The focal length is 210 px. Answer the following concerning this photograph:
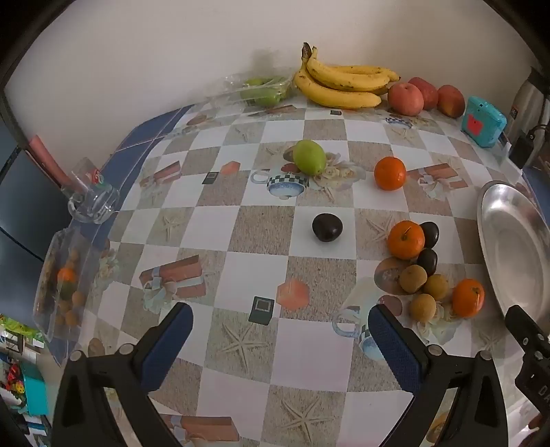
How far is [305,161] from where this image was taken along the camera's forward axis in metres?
0.231

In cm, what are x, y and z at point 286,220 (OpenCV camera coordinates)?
(0.8, -2.3, 22.8)

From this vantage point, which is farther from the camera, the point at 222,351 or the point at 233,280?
the point at 233,280

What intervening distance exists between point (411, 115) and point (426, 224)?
269mm

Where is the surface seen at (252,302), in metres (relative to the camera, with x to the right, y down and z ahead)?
(-0.025, 0.056, 0.191)

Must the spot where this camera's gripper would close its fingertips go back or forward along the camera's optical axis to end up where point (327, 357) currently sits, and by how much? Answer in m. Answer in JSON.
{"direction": "forward", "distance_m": 0.025}

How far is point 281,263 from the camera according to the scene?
206 millimetres

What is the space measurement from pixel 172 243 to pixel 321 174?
20.6cm

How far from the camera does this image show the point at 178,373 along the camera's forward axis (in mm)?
166

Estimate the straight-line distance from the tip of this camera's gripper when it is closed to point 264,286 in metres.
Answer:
0.068

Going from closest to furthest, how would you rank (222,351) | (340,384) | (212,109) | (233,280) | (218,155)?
(340,384) < (222,351) < (233,280) < (218,155) < (212,109)

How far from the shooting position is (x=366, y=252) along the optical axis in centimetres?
19.5

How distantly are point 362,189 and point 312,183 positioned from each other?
0.200 feet

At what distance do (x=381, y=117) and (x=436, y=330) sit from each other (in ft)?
1.122

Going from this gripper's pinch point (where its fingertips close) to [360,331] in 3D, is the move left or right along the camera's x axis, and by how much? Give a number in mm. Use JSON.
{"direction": "right", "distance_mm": 71}

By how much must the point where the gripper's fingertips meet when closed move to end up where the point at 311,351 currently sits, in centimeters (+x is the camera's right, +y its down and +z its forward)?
(2.8, 5.8, 3.0)

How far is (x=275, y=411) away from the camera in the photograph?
0.140 metres

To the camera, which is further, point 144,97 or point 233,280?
point 144,97

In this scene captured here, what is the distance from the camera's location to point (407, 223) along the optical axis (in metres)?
0.170

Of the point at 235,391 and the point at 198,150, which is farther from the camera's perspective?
the point at 198,150

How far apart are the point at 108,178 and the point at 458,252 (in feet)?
2.233

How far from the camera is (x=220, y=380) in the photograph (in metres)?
0.160

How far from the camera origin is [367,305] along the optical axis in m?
0.171

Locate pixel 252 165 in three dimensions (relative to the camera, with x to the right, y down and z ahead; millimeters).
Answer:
(-37, -107, 281)

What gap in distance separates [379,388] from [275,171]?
0.894ft

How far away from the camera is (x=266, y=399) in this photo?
5.76 inches

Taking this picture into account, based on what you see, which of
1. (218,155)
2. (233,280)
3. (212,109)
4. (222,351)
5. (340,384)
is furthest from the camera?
(212,109)
